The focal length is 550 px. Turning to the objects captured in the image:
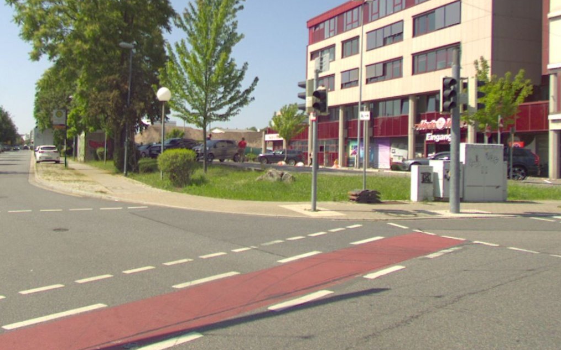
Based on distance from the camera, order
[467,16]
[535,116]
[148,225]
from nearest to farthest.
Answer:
1. [148,225]
2. [535,116]
3. [467,16]

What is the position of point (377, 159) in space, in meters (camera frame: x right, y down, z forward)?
(10.19, -1.71, 62.77)

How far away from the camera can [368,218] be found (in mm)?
12678

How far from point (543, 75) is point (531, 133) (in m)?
5.94

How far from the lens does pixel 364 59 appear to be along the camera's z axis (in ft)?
201

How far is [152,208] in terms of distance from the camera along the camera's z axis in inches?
547

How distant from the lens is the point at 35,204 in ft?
46.2

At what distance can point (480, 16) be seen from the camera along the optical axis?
4711cm

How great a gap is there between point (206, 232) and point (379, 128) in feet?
173

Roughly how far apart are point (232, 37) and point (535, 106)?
29693 millimetres

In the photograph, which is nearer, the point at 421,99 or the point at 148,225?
the point at 148,225

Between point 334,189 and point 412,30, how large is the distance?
4116 centimetres

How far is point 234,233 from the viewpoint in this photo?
10.2 m

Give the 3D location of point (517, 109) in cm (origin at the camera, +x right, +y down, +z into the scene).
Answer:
(1125, -317, 2900)

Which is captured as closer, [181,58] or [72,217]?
[72,217]

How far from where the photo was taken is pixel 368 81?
203 feet

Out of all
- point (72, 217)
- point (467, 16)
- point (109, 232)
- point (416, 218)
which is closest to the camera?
point (109, 232)

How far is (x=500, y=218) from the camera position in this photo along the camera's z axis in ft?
45.0

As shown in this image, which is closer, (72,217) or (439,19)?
(72,217)

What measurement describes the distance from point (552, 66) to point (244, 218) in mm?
36074

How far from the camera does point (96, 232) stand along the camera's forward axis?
389 inches

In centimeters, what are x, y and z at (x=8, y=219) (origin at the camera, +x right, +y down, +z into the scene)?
(-588, 96, 1127)

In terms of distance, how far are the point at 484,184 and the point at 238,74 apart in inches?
393
